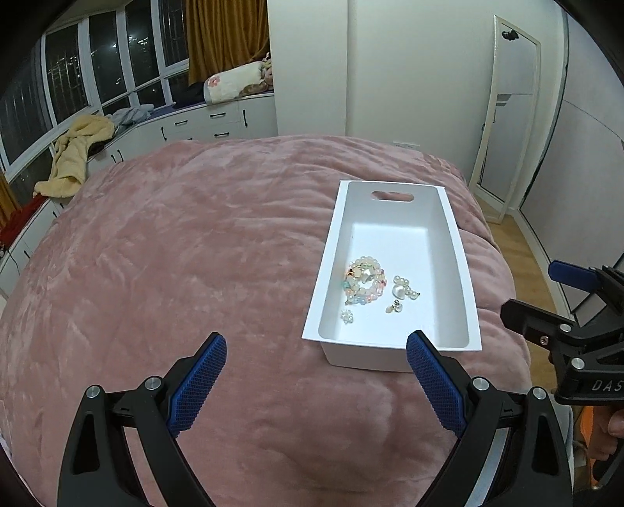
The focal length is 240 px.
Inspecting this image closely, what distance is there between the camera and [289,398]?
0.27 m

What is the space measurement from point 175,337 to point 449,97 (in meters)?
1.55

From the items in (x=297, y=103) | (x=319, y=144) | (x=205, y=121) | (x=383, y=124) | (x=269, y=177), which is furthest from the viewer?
(x=205, y=121)

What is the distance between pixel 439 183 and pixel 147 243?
0.69 meters

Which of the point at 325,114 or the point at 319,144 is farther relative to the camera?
the point at 325,114

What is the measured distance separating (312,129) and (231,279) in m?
1.10

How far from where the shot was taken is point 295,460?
0.22m

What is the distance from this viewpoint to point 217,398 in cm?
27.2

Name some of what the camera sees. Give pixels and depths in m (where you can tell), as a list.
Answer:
- small clear stud [346,316]
- pink bed cover [195,254]: 0.425 m
- mirror [507,129]
- white tray [452,242]: 0.276 m
- pastel bead bracelet [365,279]

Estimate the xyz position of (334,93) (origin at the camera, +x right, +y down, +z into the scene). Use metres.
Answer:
(0.105, -0.888, 0.974)

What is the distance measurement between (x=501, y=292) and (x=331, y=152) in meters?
0.55

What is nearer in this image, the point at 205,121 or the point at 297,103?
the point at 297,103

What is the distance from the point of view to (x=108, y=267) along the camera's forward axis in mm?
384

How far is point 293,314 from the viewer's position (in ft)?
1.13

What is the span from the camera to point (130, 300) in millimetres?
354

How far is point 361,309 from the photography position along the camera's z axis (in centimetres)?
34.6

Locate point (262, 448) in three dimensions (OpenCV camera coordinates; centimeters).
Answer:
(-6.4, 22.3, 23.1)

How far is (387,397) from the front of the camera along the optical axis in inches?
10.12
